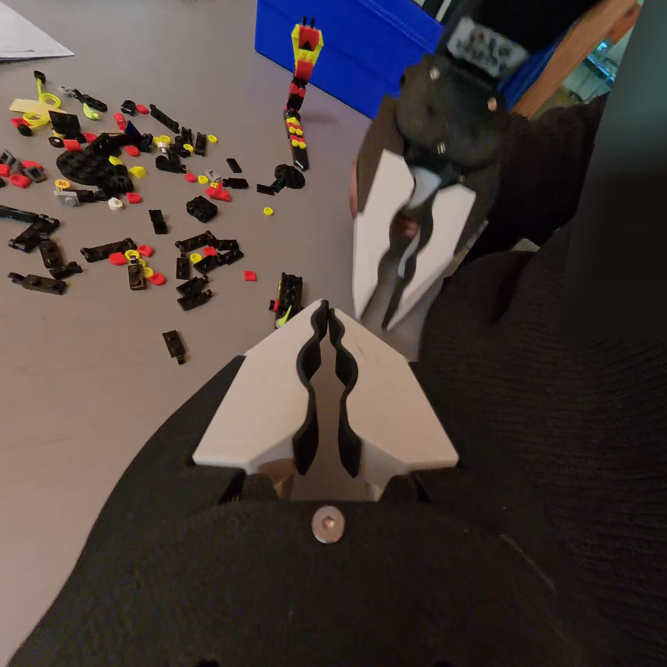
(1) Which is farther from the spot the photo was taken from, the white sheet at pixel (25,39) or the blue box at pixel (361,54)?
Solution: The farther one is the blue box.
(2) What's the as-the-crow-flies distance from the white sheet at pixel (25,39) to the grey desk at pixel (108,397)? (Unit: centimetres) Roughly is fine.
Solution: About 32 cm apart.
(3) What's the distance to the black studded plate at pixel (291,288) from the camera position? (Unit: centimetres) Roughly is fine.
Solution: 21 cm, roughly.
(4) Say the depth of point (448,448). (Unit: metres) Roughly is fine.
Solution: Somewhere near 0.07 m.
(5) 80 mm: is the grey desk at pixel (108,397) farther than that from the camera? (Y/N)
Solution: Y
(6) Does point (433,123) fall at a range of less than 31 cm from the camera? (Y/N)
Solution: Y
